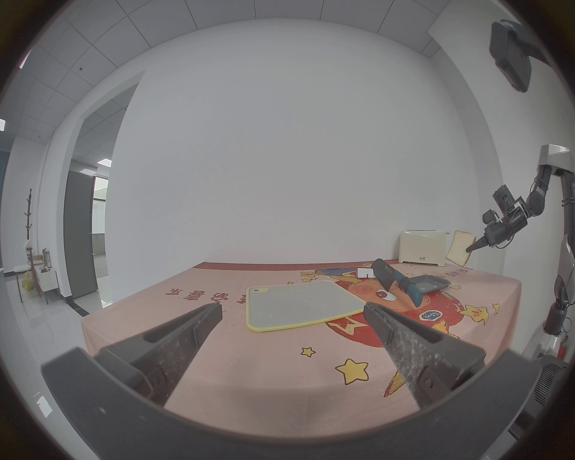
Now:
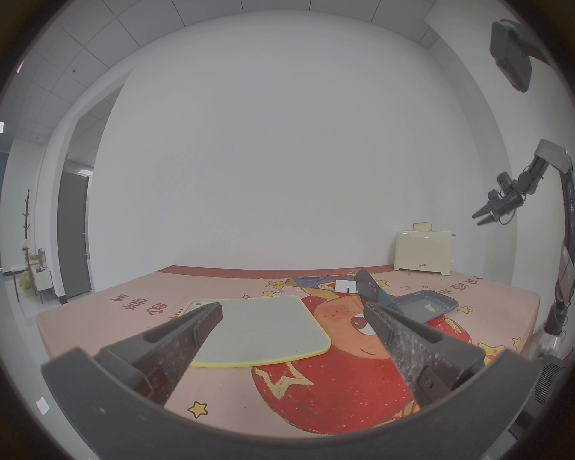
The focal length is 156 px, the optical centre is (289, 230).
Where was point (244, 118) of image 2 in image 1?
[271, 130]
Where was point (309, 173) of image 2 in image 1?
[328, 181]
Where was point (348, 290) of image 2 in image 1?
[367, 276]
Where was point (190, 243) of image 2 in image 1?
[223, 241]
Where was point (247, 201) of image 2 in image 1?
[276, 204]
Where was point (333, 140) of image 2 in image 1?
[348, 153]
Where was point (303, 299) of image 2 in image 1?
[336, 282]
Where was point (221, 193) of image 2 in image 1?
[252, 196]
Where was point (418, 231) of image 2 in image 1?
[418, 230]
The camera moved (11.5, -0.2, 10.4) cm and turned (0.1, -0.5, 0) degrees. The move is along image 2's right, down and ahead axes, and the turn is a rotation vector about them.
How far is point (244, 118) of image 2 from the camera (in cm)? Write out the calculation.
Same point in image 1: (271, 130)
Lens distortion: too large to triangulate
Estimated depth ≈ 57.7 cm
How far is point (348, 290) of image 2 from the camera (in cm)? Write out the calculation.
Same point in image 1: (367, 276)
Lens distortion: too large to triangulate
Estimated depth ≈ 37.8 cm
